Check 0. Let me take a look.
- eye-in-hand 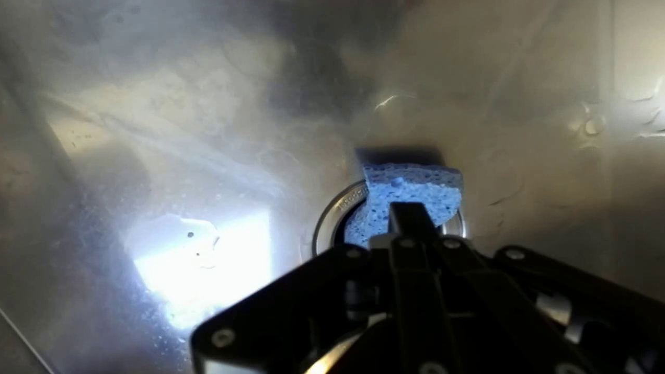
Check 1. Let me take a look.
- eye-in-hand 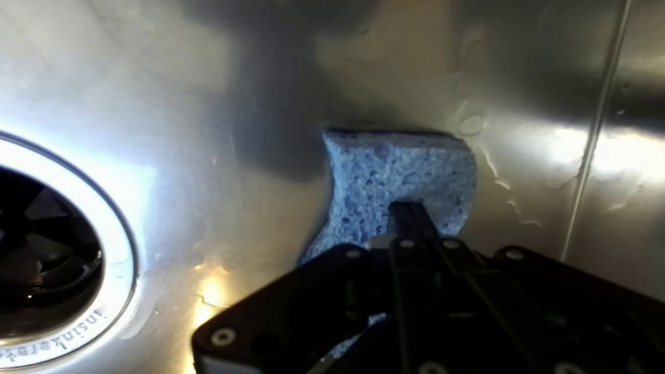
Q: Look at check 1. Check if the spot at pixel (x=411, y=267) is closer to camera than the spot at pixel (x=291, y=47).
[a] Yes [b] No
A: [a] Yes
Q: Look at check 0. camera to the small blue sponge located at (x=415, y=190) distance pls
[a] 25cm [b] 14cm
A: [a] 25cm
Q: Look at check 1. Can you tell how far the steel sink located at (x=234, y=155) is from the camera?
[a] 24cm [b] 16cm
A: [b] 16cm
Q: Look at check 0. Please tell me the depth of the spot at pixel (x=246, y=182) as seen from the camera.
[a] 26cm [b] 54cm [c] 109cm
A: [a] 26cm
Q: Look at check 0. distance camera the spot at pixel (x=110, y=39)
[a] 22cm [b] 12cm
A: [a] 22cm
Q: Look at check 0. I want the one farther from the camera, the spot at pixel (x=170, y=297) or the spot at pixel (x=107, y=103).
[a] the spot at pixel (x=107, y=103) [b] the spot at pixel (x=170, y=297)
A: [b] the spot at pixel (x=170, y=297)
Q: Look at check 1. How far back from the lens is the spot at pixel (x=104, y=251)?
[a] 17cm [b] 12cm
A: [a] 17cm
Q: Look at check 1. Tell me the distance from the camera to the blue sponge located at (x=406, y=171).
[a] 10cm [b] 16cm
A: [b] 16cm
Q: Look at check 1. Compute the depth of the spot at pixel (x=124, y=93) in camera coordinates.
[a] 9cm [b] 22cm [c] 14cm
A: [c] 14cm
